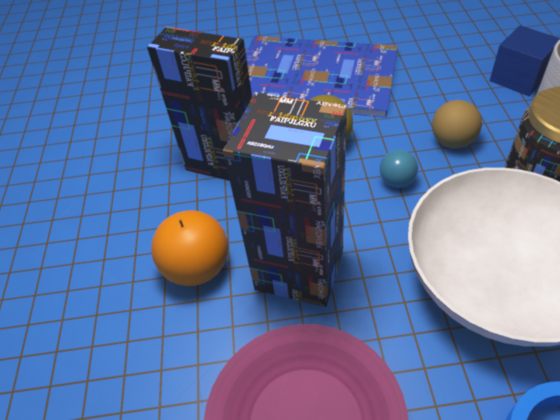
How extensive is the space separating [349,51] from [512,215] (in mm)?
352

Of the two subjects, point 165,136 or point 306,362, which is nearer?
point 306,362

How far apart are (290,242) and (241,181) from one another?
74 mm

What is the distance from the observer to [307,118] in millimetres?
377

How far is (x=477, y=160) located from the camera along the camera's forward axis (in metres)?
0.60

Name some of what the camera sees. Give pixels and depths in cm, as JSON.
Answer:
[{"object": "bowl", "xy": [519, 257], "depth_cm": 50.5}, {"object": "ball", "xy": [398, 168], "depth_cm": 55.1}]

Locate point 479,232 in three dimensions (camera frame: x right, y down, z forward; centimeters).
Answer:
(20.8, 2.3, 52.5)

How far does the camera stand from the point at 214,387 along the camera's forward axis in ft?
1.41

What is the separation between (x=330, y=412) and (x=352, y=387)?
0.03 meters

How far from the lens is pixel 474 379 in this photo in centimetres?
43.5

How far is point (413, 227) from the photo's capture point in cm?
48.2

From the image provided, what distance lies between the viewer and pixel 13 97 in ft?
2.46

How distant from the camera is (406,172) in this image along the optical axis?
0.55 m

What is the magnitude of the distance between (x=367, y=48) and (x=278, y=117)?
1.375 ft

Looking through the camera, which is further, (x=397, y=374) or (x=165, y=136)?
(x=165, y=136)

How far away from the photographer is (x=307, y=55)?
2.438ft

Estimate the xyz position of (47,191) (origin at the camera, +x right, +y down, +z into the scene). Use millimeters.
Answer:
(-280, -23, 623)
